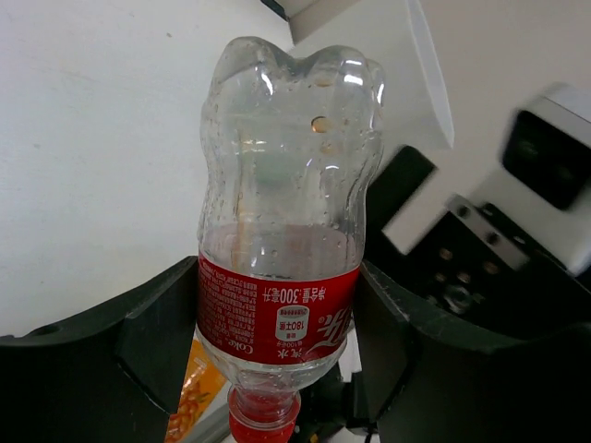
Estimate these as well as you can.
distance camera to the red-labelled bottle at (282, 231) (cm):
11.0
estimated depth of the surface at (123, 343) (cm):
8.0
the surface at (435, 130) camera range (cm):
40.3
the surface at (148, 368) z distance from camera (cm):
9.3
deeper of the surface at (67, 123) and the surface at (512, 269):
surface at (67, 123)
